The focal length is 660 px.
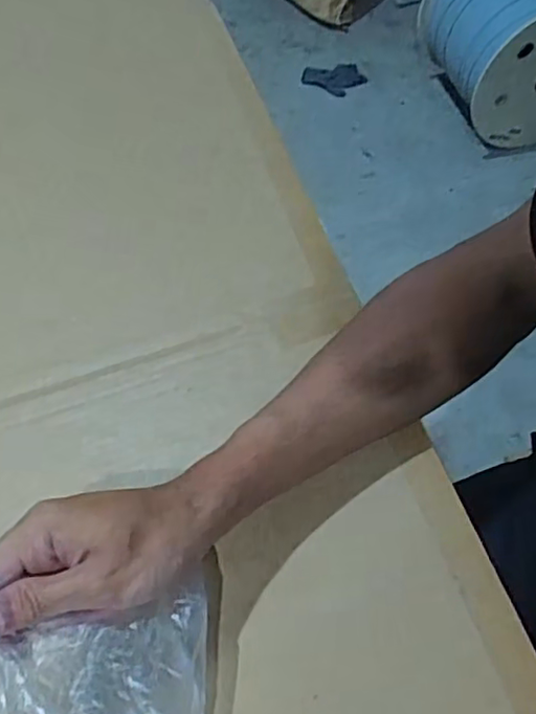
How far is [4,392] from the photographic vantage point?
1.588 feet

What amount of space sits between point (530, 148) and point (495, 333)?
1.327m

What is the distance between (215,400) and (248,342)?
0.050m

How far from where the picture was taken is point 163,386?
47.6 centimetres

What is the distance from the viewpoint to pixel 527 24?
4.318 feet

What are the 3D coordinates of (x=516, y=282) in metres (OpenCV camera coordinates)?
(0.152, -0.046, 0.402)

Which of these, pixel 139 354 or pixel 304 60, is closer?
pixel 139 354

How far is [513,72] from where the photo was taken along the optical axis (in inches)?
54.64

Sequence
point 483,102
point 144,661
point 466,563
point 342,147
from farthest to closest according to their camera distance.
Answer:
point 342,147 → point 483,102 → point 466,563 → point 144,661

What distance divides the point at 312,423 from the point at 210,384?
0.115 meters

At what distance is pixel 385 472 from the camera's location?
42.4cm

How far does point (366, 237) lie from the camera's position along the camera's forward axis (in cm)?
143.8

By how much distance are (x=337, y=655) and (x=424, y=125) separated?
4.858 ft

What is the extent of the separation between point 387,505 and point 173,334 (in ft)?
0.662

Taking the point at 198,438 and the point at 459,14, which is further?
the point at 459,14

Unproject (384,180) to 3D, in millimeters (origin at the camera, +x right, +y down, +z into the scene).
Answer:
(273, -412, 1544)

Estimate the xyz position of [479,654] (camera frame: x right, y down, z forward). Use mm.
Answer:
(117, 165, 363)

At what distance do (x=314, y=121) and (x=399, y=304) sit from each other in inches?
52.76

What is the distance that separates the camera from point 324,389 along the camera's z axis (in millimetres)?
389

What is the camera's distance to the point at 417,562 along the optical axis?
1.290 ft

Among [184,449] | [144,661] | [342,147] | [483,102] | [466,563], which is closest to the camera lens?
[144,661]

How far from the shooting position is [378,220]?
4.812 ft

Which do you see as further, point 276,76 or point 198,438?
point 276,76
